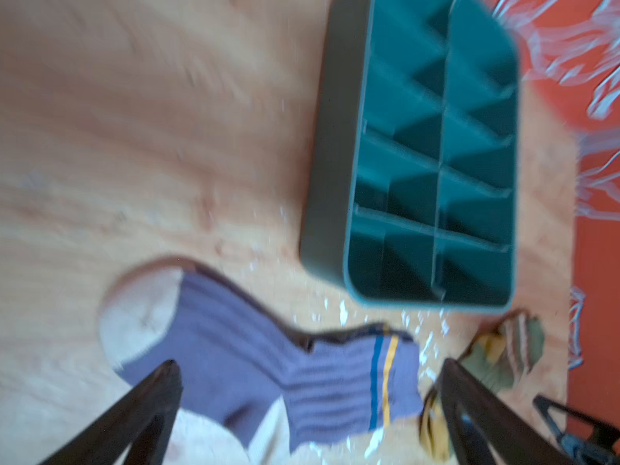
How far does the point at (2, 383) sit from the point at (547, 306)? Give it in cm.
Roughly 75.8 centimeters.

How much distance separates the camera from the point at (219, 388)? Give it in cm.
Roughly 20.3 centimeters.

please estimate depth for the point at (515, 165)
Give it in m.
Roughly 0.304 meters.

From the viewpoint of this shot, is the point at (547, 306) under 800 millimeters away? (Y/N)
Y.

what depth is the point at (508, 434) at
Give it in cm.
Roughly 6.5 centimeters.

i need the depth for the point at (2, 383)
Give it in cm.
Roughly 15.3 centimeters.

